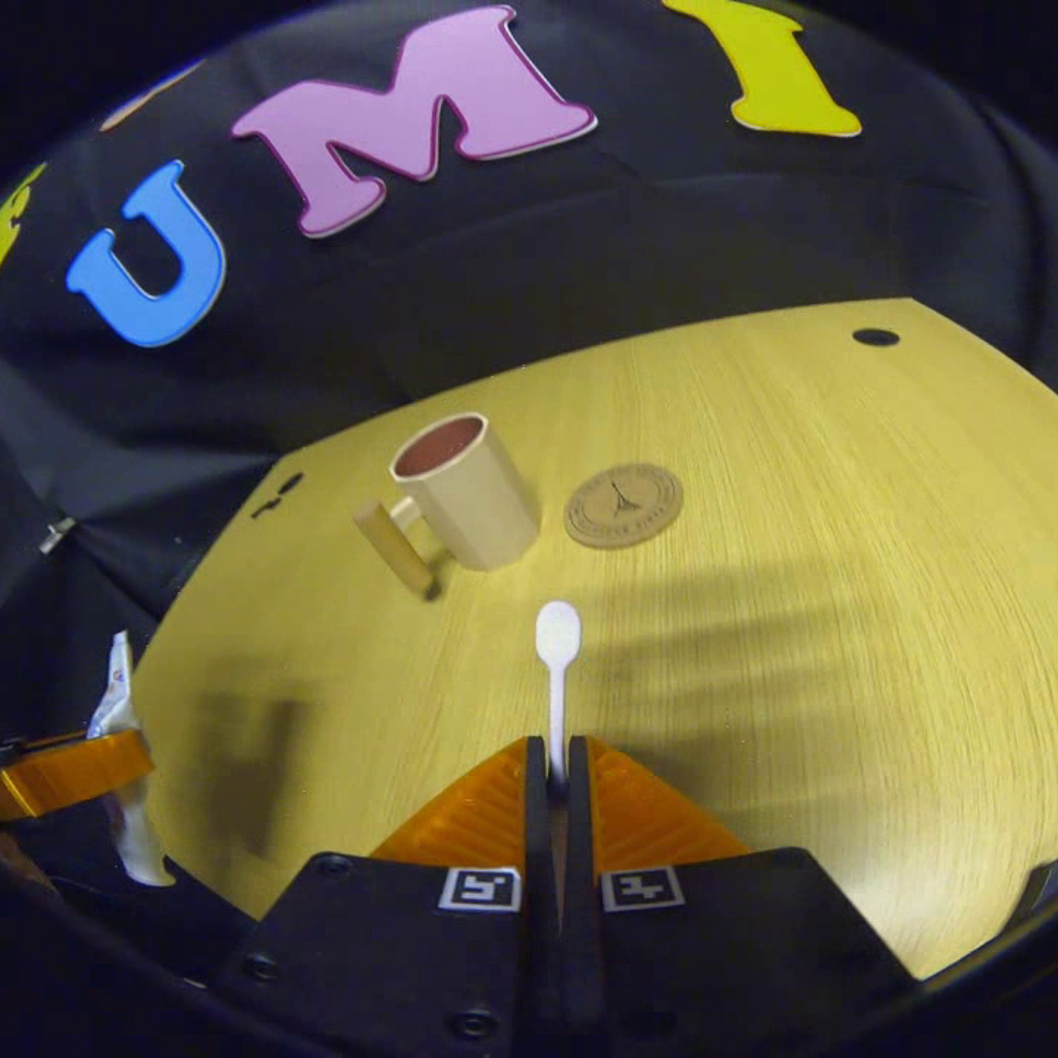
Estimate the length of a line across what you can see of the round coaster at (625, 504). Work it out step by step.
Physical span: about 9.0 cm
Edge pixels: (567, 524), (681, 486)
Apparent span = sqrt((681 - 567)^2 + (524 - 486)^2) = 120 px
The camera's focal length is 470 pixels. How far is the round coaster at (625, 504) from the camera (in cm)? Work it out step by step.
Depth = focal length * physical span / apparent span = 470 * 9.0 / 120 = 35.2 cm
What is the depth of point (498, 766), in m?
0.120
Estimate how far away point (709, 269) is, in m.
0.456
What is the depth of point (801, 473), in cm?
28.8
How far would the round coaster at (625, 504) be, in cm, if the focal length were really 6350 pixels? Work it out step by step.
Depth = focal length * physical span / apparent span = 6350 * 9.0 / 120 = 476.2 cm
